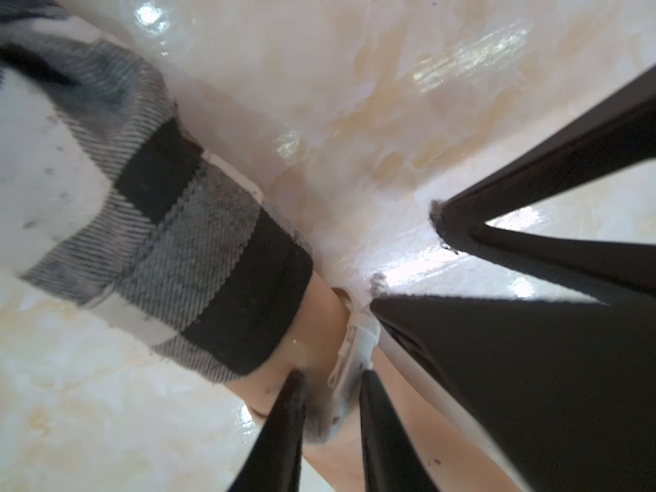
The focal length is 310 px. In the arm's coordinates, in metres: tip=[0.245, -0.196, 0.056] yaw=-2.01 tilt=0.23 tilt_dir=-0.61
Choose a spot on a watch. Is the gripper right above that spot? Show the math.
Watch: pixel (350, 356)
Where the gripper would land: (336, 376)
Gap right in the picture ≈ 0.005 m
Gap up in the picture ≈ 0.003 m
Picture right, in the arm's axes = (cos(yaw), sin(yaw)) = (cos(-2.01), sin(-2.01)) = (-0.425, -0.905)
Picture up, in the arm's axes = (-sin(yaw), cos(yaw)) = (0.905, -0.425)
Move = gap right × picture right + gap up × picture up = 0.005 × (-0.425, -0.905) + 0.003 × (0.905, -0.425) = (0.001, -0.006) m
New position = tip + move = (0.245, -0.196) + (0.001, -0.006) = (0.246, -0.202) m
Distance to move = √(0.001² + (-0.006)²) = 0.006 m
Lined up (within 0.02 m)? 0.006 < 0.02, so yes
